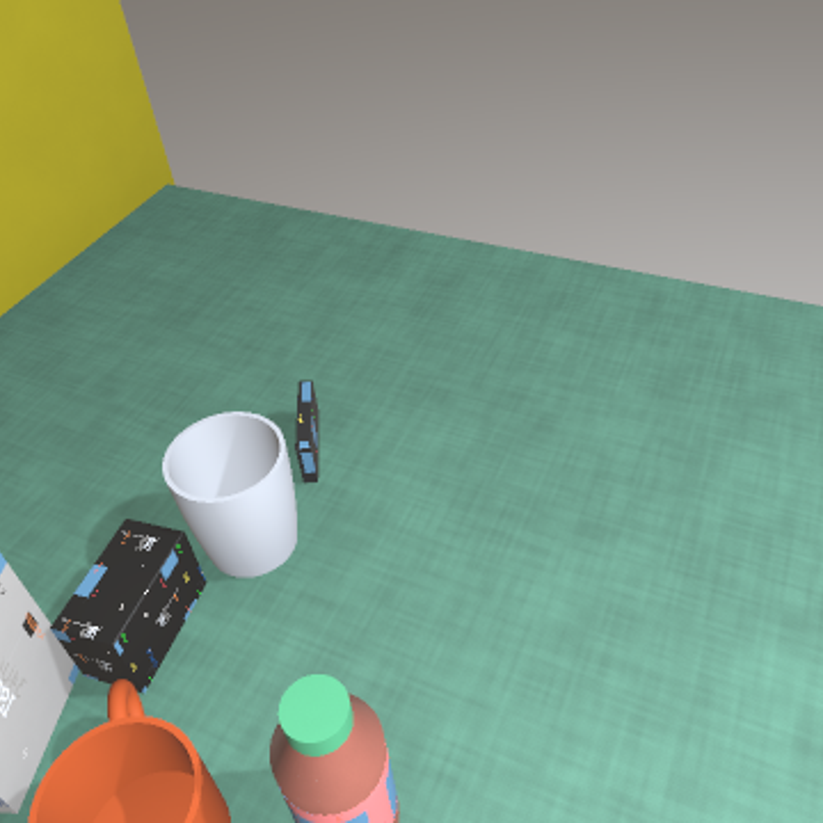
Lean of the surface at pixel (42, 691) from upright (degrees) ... 0 degrees
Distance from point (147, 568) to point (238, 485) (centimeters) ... 10.0 cm
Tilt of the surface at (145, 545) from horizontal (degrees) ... 0 degrees
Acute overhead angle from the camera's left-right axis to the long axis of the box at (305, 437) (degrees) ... 86 degrees
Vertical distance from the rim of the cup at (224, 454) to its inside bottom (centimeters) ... 8.4 cm
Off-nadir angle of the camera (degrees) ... 46 degrees
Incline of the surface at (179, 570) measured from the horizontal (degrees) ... 90 degrees
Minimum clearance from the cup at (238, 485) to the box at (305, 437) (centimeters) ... 2.2 cm
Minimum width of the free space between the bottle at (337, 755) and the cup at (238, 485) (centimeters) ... 13.2 cm
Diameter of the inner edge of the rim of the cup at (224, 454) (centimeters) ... 6.8 cm
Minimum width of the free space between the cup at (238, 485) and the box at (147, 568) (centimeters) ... 0.6 cm
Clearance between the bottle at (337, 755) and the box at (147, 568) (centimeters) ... 11.8 cm
